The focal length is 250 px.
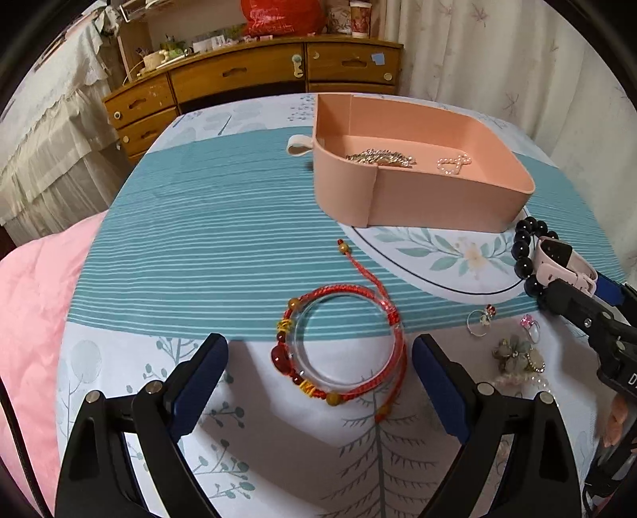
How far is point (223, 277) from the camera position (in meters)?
0.14

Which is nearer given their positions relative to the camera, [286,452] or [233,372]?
[286,452]

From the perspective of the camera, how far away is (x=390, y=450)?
88mm

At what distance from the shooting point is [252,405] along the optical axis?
10.2cm

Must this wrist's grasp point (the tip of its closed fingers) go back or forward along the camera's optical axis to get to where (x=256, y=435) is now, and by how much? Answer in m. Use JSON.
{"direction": "back", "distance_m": 0.036}

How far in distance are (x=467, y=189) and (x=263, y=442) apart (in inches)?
6.95

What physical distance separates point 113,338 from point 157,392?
96mm

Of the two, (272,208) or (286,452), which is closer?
(286,452)

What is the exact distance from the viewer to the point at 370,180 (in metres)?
0.12

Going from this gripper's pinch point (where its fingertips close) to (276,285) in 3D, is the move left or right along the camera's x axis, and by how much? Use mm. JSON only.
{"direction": "left", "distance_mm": 23}

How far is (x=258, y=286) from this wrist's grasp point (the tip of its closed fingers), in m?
0.04

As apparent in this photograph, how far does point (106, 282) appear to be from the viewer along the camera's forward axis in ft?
0.46

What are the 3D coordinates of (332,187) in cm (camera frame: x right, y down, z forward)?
(0.9, -4.9, 13.9)

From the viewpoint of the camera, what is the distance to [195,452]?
0.09m

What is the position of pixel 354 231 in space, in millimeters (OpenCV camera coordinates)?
(24, -25, 155)

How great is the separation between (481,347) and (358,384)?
0.246 ft

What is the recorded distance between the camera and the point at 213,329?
0.12 m

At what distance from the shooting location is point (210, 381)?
0.297ft

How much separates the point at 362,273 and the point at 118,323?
6.48 inches

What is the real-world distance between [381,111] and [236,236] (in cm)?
17.8

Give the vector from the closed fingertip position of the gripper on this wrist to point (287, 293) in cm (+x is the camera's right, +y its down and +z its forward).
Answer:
(-1.6, -2.2, 0.3)

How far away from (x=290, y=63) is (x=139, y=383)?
910 millimetres

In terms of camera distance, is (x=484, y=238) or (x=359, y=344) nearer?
(x=359, y=344)

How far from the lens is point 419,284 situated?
134mm

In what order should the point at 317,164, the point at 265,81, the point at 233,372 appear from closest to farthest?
1. the point at 233,372
2. the point at 317,164
3. the point at 265,81

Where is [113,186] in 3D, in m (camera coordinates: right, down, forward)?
(-0.942, -0.389, 0.793)

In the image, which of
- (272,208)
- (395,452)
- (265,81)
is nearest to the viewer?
(395,452)
